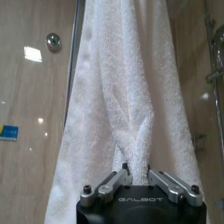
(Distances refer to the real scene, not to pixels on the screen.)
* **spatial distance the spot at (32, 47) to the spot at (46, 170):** 586 mm
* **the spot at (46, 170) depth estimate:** 959 mm
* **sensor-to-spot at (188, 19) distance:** 1172 mm
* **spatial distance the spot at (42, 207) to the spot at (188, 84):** 1173 mm
